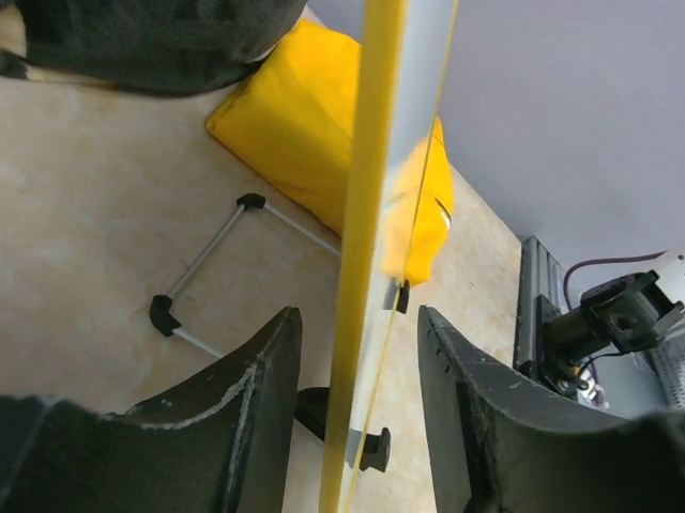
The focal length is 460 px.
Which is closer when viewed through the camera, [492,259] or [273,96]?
[273,96]

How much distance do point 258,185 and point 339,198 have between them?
0.072 meters

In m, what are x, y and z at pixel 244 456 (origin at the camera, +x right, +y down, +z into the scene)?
(-0.015, 0.030, 0.070)

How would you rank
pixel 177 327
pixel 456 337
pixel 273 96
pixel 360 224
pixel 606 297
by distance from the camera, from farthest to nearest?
pixel 606 297, pixel 273 96, pixel 177 327, pixel 456 337, pixel 360 224

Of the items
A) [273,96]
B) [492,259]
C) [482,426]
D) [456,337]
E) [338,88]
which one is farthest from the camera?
[492,259]

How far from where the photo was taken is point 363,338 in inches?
4.32

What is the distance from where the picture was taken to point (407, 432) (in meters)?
0.352

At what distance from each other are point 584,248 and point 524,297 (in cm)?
27.5

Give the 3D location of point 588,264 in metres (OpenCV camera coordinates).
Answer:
(0.470, 0.015, 0.864)

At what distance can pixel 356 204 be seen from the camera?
0.278 ft

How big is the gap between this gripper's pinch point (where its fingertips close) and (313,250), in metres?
0.256

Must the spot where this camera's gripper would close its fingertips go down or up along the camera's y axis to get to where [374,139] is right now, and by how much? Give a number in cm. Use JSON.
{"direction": "up", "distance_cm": 3.9}

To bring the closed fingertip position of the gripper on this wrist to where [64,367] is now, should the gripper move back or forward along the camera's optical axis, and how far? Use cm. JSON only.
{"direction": "forward", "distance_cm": 7.3}

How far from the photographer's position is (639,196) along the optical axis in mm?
788

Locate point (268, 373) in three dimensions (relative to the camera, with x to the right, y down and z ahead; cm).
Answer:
(-1.5, 2.3, 9.3)

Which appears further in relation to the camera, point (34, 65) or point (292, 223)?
point (292, 223)

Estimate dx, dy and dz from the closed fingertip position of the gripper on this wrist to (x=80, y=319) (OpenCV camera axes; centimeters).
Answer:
(-13.9, 1.3, 9.1)

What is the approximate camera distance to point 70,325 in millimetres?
234

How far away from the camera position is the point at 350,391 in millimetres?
114

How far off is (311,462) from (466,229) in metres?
0.476

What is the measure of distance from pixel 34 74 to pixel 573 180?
802 millimetres

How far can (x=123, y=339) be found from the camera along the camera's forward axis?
9.77 inches

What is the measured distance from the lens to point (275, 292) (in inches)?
13.50

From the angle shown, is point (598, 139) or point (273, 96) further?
point (598, 139)

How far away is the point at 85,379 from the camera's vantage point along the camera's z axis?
0.738 ft

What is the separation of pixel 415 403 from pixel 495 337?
8.07 inches

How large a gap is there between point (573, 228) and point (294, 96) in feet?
2.142
